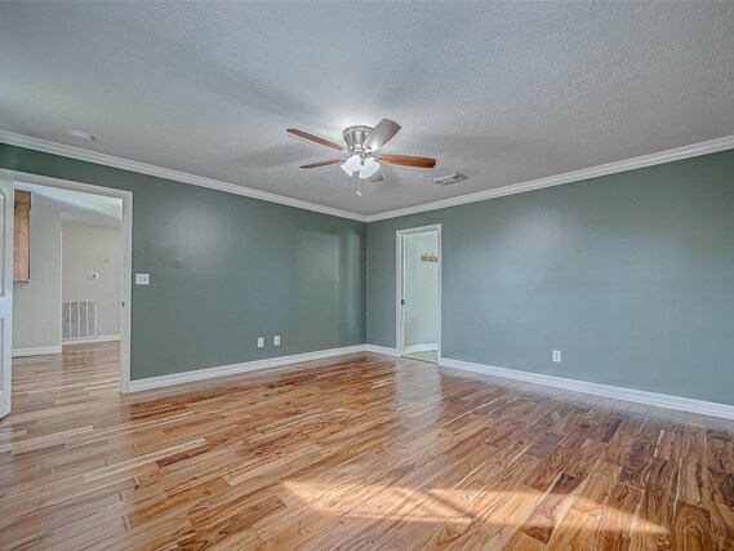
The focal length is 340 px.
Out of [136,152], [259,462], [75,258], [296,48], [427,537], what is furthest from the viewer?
[75,258]

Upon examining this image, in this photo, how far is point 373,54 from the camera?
190cm

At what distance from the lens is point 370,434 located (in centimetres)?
263

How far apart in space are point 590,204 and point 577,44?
240cm

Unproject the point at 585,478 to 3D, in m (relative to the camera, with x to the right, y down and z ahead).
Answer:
(1.32, 1.23, 1.99)

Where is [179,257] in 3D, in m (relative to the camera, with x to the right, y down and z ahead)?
(-2.22, -0.21, 4.16)

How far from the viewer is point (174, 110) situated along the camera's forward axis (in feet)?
8.52

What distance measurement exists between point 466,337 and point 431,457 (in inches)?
106

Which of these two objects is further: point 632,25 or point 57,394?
point 57,394

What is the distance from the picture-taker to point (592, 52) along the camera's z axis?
1.82 meters

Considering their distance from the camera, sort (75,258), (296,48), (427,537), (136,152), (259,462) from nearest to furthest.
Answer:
(427,537)
(296,48)
(259,462)
(136,152)
(75,258)

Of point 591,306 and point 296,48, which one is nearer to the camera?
point 296,48

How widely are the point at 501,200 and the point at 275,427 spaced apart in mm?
3759

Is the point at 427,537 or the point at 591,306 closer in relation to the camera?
the point at 427,537

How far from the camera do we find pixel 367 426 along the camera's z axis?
277cm

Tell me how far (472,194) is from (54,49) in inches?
164

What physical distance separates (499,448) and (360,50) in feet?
8.89

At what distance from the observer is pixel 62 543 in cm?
154

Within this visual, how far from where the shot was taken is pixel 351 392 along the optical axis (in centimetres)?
365

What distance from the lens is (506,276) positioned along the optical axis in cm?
436

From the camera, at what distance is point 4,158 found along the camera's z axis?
3.19 m

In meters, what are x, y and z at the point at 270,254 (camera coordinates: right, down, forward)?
(-1.38, -0.29, 4.95)

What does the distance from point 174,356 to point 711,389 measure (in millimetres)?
5466
